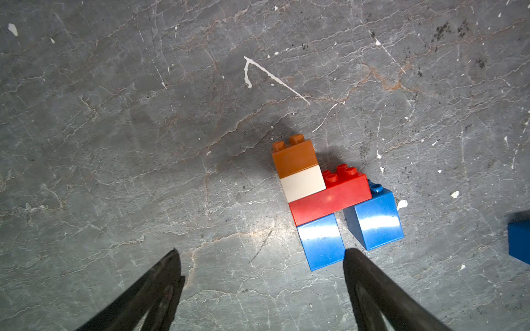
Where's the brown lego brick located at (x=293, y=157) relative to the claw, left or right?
right

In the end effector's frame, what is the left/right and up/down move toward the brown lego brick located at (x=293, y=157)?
right: 2.1 centimetres, then up: 2.6 centimetres

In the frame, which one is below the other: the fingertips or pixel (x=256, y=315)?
pixel (x=256, y=315)

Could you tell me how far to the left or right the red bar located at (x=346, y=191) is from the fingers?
right: 6.3 centimetres

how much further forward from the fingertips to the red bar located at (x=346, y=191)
5.5 centimetres

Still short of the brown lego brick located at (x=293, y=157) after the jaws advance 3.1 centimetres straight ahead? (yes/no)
yes

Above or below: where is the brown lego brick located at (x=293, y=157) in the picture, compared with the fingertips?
above

